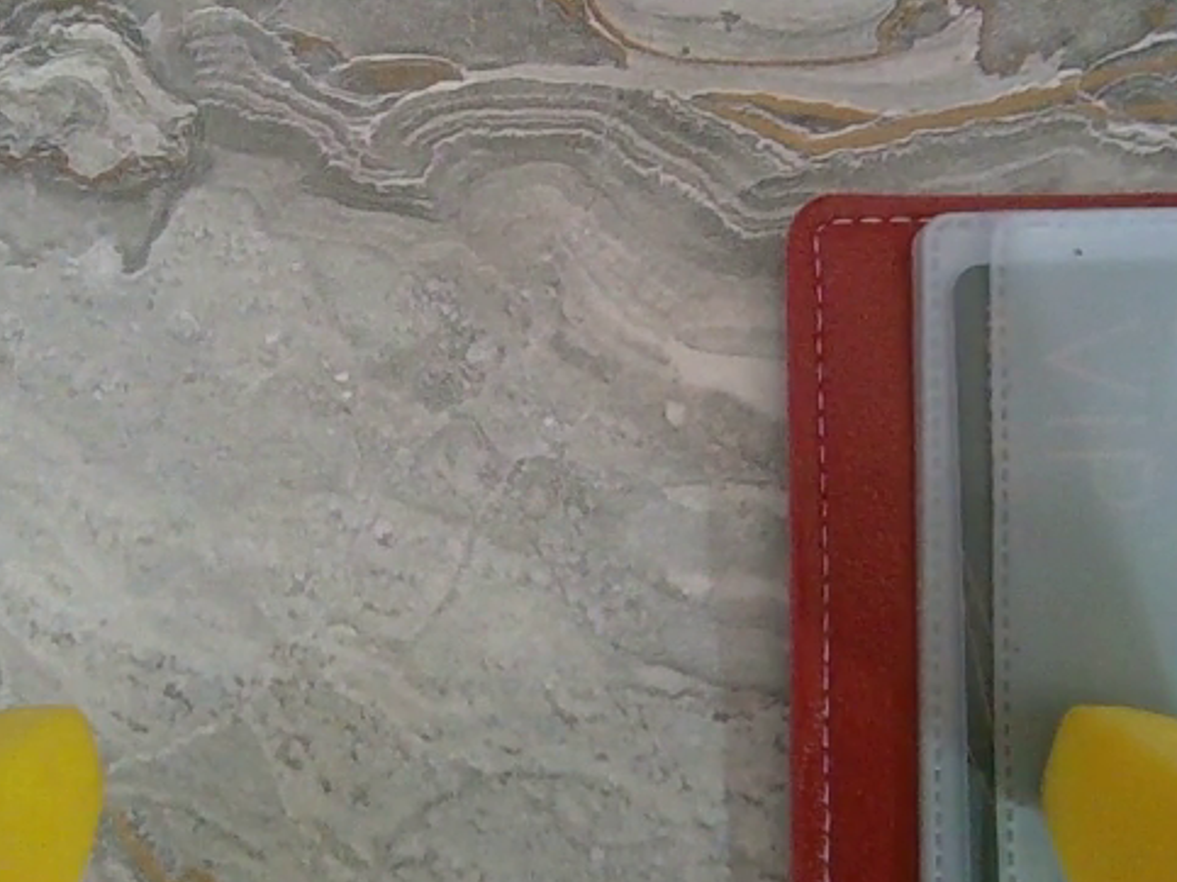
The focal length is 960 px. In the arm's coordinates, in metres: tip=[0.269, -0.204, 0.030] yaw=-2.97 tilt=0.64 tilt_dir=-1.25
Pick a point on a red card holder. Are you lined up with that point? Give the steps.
Red card holder: at (851, 242)
Going straight down, the gripper lands at: (586, 738)
Error right in the picture: about 0.032 m
Error up in the picture: about 0.055 m
Picture right, in the arm's axes = (cos(yaw), sin(yaw)) = (cos(-2.97), sin(-2.97)) = (-0.985, -0.171)
Picture up, in the arm's axes = (-sin(yaw), cos(yaw)) = (0.171, -0.985)
Move = error right * picture right + error up * picture up = 0.032 * (-0.985, -0.171) + 0.055 * (0.171, -0.985) = (-0.022, -0.060) m
New position = tip + move = (0.269, -0.204) + (-0.022, -0.060) = (0.247, -0.264) m
Distance to move = sqrt((-0.022)^2 + (-0.060)^2) = 0.064 m
Lined up (within 0.02 m)? 0.064 >= 0.02, so no
